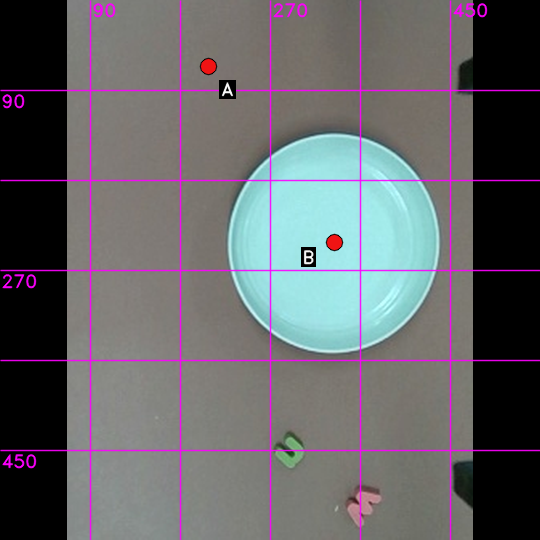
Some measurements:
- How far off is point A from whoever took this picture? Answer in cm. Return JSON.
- {"estimate_cm": 54.9}
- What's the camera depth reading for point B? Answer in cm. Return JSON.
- {"estimate_cm": 58.4}
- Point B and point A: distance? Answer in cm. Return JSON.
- {"estimate_cm": 19.8}
